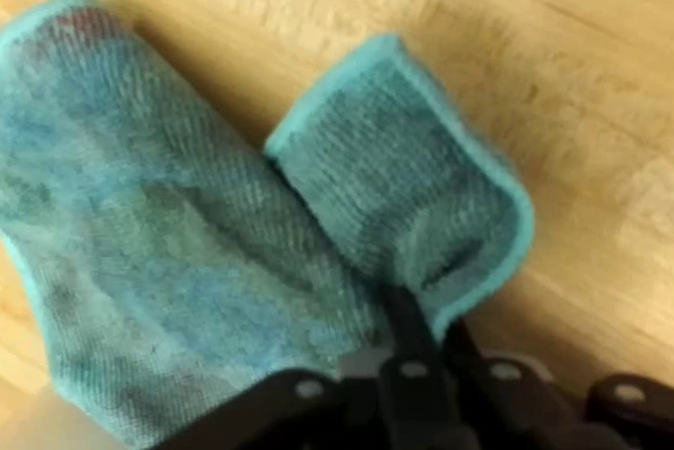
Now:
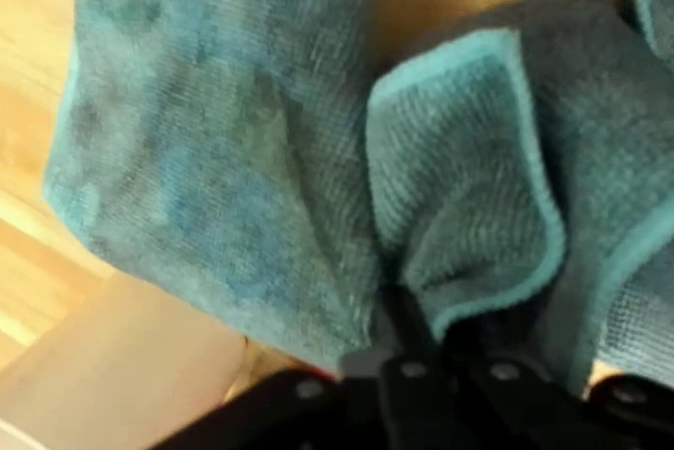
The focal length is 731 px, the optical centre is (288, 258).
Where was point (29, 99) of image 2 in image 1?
out of view
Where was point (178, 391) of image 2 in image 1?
out of view
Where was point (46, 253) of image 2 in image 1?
out of view
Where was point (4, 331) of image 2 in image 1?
out of view
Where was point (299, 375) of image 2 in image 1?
on the gripper
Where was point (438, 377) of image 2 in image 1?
on the gripper
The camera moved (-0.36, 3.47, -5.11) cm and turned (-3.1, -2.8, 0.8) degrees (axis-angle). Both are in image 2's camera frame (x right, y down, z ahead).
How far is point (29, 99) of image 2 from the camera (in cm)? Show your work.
Same point in image 1: out of view, so can't triangulate
Depth by eye ~ 34.2 cm
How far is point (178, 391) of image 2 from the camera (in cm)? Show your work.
Same point in image 1: out of view, so can't triangulate
Depth by eye ~ 32.7 cm
